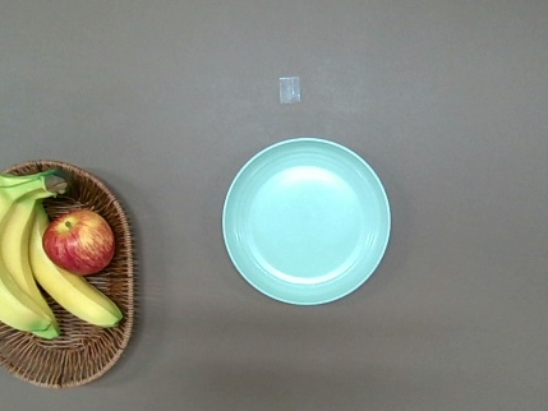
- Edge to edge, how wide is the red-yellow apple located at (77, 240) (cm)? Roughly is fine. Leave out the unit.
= 7
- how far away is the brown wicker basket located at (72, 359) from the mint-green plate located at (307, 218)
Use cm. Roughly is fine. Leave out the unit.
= 35
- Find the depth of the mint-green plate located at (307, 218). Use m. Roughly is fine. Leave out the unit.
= 0.60
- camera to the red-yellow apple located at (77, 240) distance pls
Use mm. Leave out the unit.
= 557
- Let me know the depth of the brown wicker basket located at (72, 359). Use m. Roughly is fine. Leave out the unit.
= 0.63
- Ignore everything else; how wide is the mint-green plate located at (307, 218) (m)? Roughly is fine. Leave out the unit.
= 0.20
